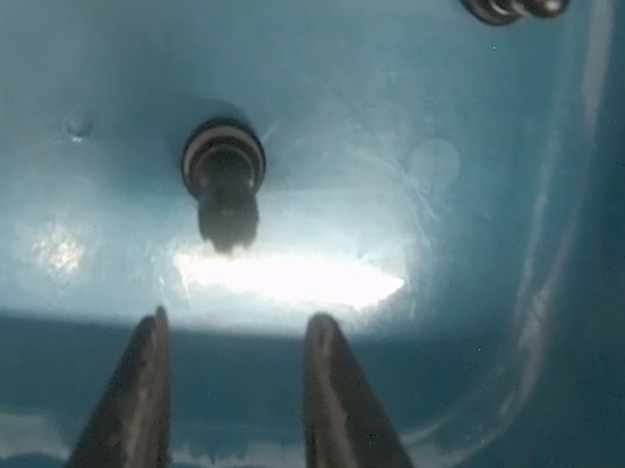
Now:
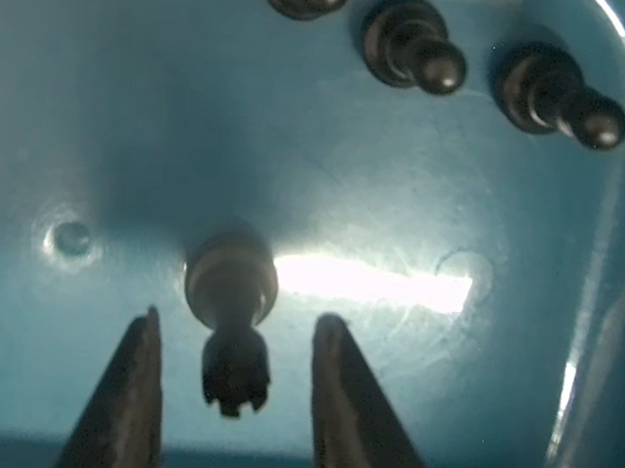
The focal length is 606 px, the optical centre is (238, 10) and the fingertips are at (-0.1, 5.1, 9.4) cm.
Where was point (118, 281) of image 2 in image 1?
[121, 166]
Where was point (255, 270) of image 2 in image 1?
[245, 147]
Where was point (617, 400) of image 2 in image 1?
[572, 275]
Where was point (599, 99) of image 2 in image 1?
out of view
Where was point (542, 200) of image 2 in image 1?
[502, 91]
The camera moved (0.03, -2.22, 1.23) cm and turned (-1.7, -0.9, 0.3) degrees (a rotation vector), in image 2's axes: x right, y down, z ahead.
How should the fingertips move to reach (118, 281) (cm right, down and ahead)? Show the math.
Match in image 1: (121, 166)
Lens distortion: small
Corrected for the turn = (121, 166) rotated by (1.7, 0.9, -0.3) degrees = (132, 147)
Parallax in y = 147 - 281 = -134 px
Pixels from centre = 147 - 10 = 137 px
Depth = (focal length * move down - pixels from centre * move ahead) / parallax = (606 * (-2.22) - 137 * 1.23) / (-134) = (-1345.32 - 168.51) / (-134) = -1513.83 / (-134) = 11.3 cm
Right of the camera ≈ -2.2 cm
Down from the camera ≈ 4.7 cm
From the fingertips = (right, down, depth) - fingertips = (-2.2, 4.7, 11.3) - (-0.1, 5.1, 9.4) = (-2.1, -0.4, 1.9) cm
Would the fingertips close on that exact spot? no
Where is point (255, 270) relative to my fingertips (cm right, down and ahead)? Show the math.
Match in image 1: (245, 147)
Lens distortion: small
Corrected for the turn = (245, 147) rotated by (1.7, 0.9, -0.3) degrees = (255, 128)
Parallax in y = 128 - 270 = -142 px
Pixels from centre = 128 - 10 = 118 px
Depth = (focal length * move down - pixels from centre * move ahead) / parallax = (606 * (-2.22) - 118 * 1.23) / (-142) = (-1345.32 - 145.14) / (-142) = -1490.46 / (-142) = 10.5 cm
Right of the camera ≈ 0.3 cm
Down from the camera ≈ 4.3 cm
From the fingertips = (right, down, depth) - fingertips = (0.3, 4.3, 10.5) - (-0.1, 5.1, 9.4) = (0.4, -0.8, 1.1) cm
Would the fingertips close on that exact spot? maybe
